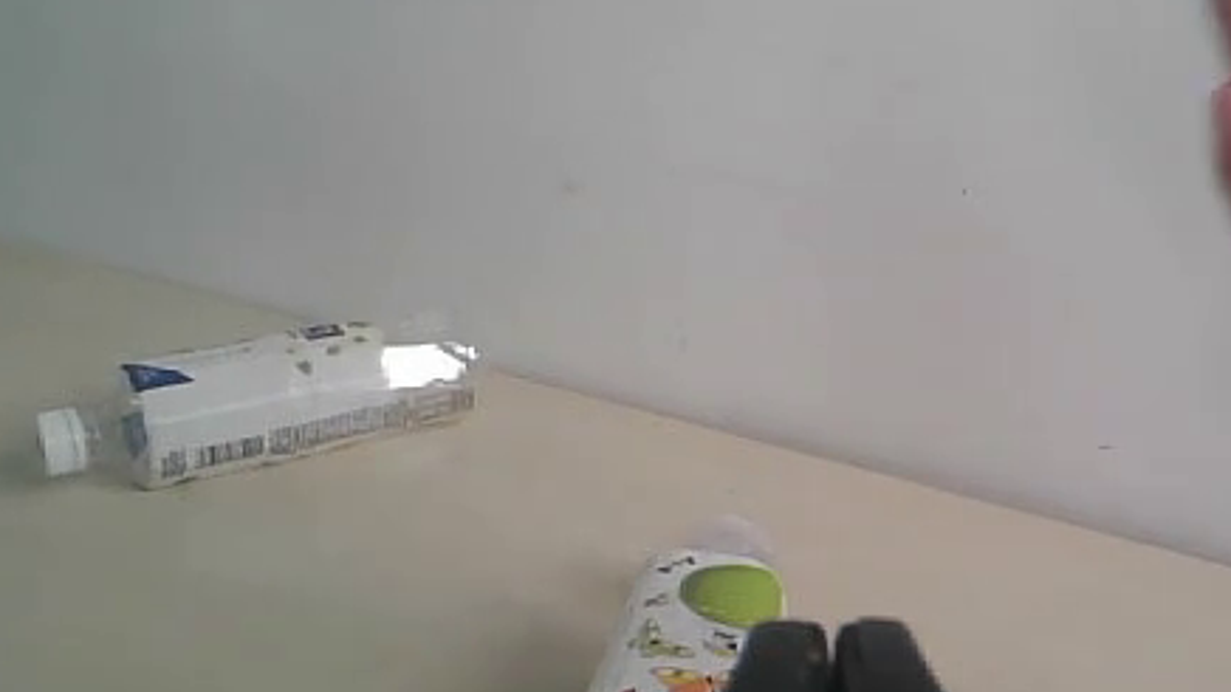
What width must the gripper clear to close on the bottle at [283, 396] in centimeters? 6.1
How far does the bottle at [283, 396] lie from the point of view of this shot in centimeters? 69.4
